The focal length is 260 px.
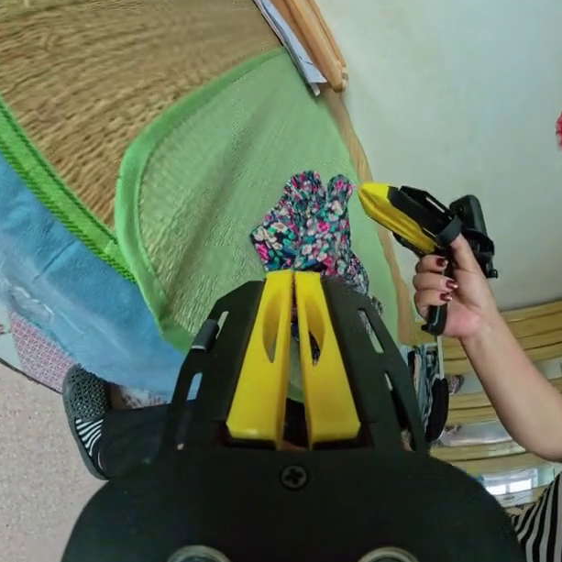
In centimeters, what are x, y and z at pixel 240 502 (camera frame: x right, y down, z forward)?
(-0.9, 4.7, 4.2)

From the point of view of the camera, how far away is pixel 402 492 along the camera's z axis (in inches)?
1.60

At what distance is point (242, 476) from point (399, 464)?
0.117 feet

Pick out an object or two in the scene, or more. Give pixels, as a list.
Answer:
- green mat (236, 174)
- straw mat (89, 55)
- pants (305, 229)

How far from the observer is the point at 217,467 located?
4.9 cm

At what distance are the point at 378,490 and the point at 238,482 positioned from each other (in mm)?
30

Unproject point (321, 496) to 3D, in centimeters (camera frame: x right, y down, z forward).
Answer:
(0.8, 4.5, 4.3)

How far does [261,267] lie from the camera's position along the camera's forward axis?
399mm

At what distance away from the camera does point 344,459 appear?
0.049 meters

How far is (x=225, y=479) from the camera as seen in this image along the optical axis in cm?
4.6

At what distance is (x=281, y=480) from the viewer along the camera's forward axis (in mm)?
46

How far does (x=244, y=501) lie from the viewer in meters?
0.042

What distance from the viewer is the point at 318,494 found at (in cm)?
4.3
